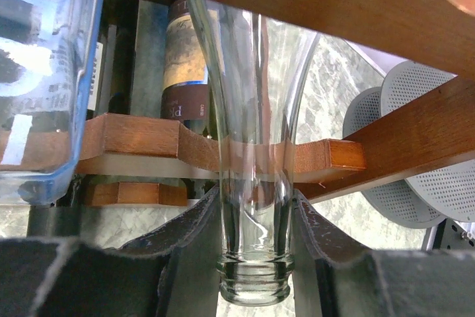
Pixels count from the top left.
the bottle at (187, 106) left-right relation to gripper: left
the bottle at (187, 106) approach depth from fingertips: 0.07m
